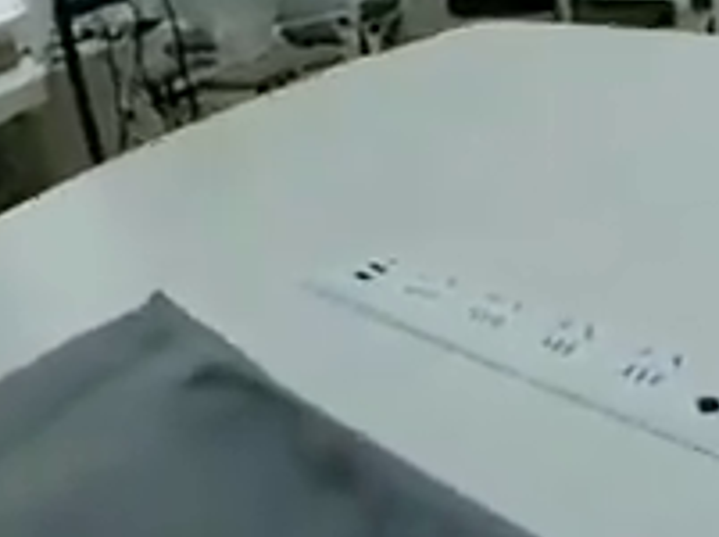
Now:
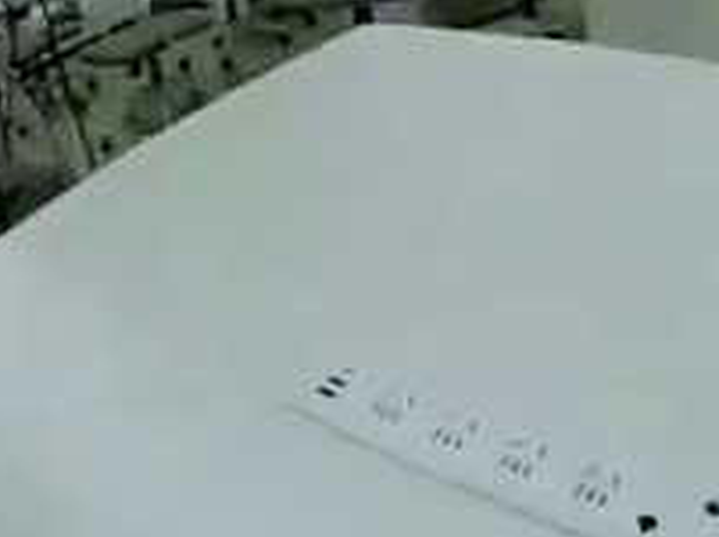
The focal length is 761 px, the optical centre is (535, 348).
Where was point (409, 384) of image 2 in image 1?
[454, 270]
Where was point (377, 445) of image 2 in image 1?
[405, 322]
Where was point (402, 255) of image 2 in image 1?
[476, 177]
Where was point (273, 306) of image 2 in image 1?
[332, 215]
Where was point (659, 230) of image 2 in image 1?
out of view
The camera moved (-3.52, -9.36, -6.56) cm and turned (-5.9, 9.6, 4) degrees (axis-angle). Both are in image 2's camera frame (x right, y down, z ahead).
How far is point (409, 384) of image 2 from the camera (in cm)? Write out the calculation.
Same point in image 1: (454, 270)
Lens distortion: small
Without the rotation = (454, 270) rotated by (5.9, -9.6, -4) degrees = (311, 196)
Shift in y = 196 − 384 = -188 px
Pixels from centre = 196 − 348 = -152 px
Depth = (focal length × move down − pixels from centre × move ahead) ÷ shift = (761 × (-9.36) − (-152) × (-6.56)) ÷ (-188) = (-7122.96 − 997.12) ÷ (-188) = -8120.08 ÷ (-188) = 43.2 cm
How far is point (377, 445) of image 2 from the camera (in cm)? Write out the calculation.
Same point in image 1: (405, 322)
Lens distortion: small
Without the rotation = (405, 322) rotated by (5.9, -9.6, -4) degrees = (262, 254)
Shift in y = 254 − 445 = -191 px
Pixels from centre = 254 − 348 = -94 px
Depth = (focal length × move down − pixels from centre × move ahead) ÷ shift = (761 × (-9.36) − (-94) × (-6.56)) ÷ (-191) = (-7122.96 − 616.64) ÷ (-191) = -7739.6 ÷ (-191) = 40.5 cm
